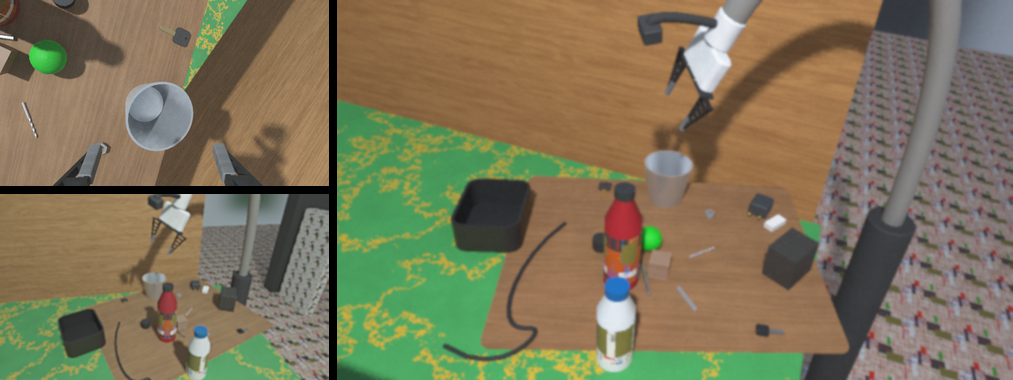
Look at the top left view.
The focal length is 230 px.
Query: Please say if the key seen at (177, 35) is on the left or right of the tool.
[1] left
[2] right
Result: [2]
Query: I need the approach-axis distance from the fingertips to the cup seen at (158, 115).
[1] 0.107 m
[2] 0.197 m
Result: [2]
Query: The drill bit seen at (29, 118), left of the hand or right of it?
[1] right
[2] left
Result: [2]
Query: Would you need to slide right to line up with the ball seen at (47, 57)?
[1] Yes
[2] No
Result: [2]
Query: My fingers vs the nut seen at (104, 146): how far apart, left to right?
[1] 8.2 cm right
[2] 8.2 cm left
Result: [2]
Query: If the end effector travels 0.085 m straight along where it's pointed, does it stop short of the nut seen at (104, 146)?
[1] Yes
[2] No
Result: [1]
